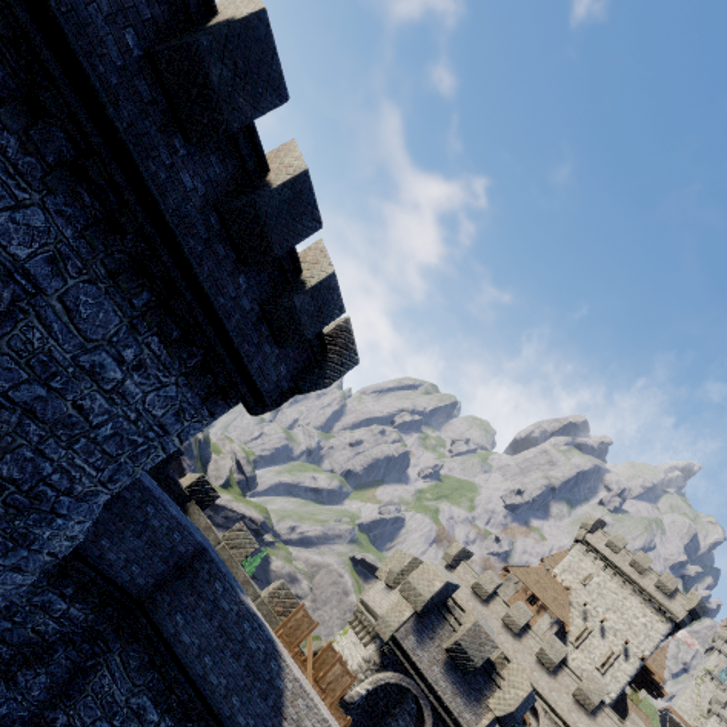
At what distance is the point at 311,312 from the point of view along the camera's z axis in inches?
436

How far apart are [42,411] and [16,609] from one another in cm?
871

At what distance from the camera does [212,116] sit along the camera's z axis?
7.35 m

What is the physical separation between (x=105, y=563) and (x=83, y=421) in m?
6.89

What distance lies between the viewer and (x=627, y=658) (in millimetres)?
46259

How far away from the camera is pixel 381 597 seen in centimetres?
2388

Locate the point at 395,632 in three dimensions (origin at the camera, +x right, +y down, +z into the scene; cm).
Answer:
(126, 1119, 2087)

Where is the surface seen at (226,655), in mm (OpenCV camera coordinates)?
(-4475, 9403, 15849)

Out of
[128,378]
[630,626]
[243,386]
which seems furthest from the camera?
[630,626]

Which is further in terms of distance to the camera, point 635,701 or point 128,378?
point 635,701

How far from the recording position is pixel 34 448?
9490 mm

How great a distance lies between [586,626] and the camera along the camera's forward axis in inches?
1892

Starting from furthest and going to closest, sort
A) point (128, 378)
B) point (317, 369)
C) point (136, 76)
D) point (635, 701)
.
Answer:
point (635, 701) → point (317, 369) → point (128, 378) → point (136, 76)

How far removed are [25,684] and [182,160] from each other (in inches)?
633

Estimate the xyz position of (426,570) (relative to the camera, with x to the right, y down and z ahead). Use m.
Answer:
(2.66, 9.04, 21.89)

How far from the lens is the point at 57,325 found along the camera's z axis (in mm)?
8455

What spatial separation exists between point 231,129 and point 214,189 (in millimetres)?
1230

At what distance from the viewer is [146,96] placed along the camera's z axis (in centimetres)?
700

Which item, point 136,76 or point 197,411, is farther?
point 197,411

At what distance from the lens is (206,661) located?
51.5 feet

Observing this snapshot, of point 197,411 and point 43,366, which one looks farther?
point 197,411

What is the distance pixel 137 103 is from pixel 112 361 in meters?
4.91

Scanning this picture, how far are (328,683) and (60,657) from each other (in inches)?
390
